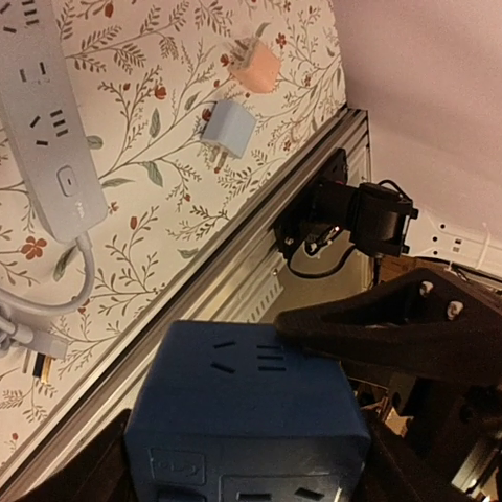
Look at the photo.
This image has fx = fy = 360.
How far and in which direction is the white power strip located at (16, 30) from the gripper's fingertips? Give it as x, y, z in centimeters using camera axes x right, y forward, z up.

-12.5, 4.9, 17.0

